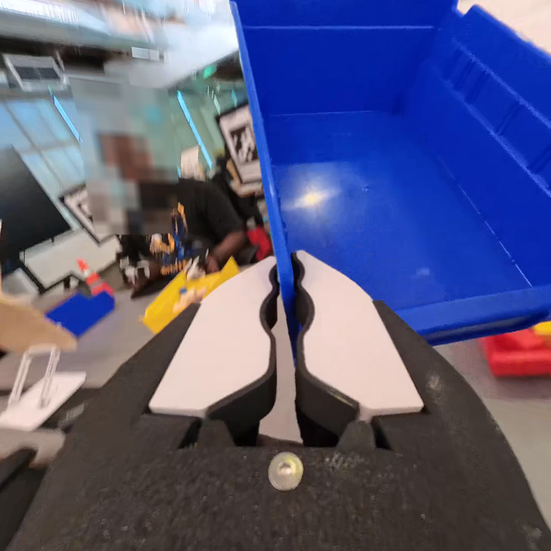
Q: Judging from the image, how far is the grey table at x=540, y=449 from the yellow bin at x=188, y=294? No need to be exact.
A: Approximately 36 in.
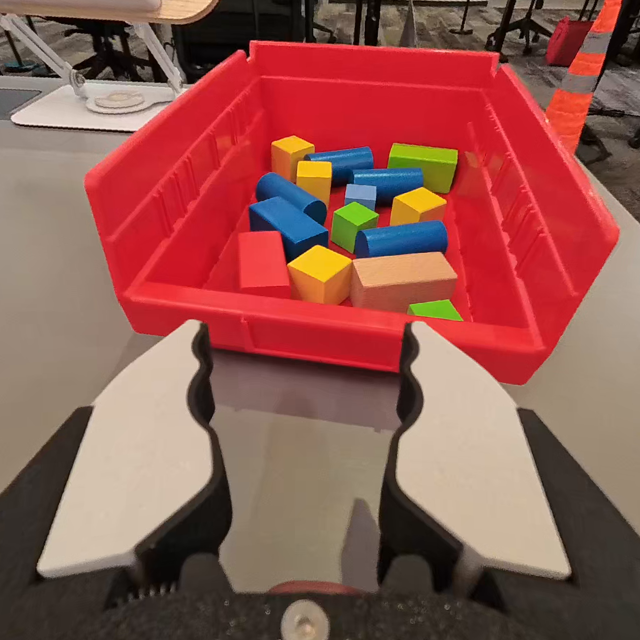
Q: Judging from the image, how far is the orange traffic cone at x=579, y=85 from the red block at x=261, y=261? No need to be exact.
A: Approximately 73 in.
